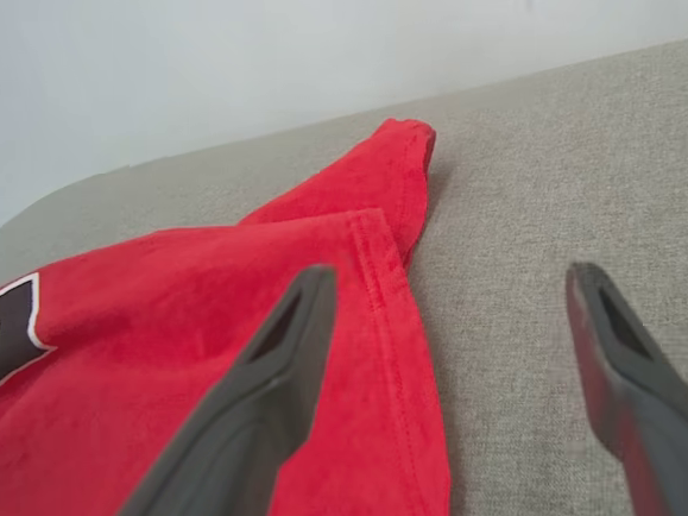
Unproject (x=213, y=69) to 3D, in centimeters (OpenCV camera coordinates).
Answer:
(-14.2, -21.1, 68.9)

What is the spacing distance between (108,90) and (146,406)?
0.633 metres

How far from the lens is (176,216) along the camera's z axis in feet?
1.440

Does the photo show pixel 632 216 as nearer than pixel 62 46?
Yes

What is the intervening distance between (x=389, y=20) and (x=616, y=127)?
1.106 feet

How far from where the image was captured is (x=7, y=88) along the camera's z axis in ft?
2.824

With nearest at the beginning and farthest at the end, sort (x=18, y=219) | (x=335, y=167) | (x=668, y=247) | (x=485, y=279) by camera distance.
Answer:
(x=668, y=247), (x=485, y=279), (x=335, y=167), (x=18, y=219)

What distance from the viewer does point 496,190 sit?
0.283 metres

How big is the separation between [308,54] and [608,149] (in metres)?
0.423

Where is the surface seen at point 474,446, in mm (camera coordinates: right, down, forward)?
(43, 63, 190)

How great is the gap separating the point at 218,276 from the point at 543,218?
141 mm

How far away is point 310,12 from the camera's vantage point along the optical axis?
0.588 meters

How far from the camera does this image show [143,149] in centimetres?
83.2

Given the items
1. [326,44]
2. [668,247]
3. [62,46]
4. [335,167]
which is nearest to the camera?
[668,247]

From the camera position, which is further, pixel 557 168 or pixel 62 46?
pixel 62 46

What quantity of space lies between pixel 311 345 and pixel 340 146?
33.1 centimetres

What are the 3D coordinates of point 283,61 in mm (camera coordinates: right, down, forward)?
(-62, -209, 641)

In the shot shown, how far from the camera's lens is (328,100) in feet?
2.133

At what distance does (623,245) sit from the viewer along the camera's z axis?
0.215 metres

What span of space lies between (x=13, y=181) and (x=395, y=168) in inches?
35.03

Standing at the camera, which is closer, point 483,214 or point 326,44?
point 483,214

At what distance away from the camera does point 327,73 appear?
0.627 meters

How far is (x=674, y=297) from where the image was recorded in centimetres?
18.7
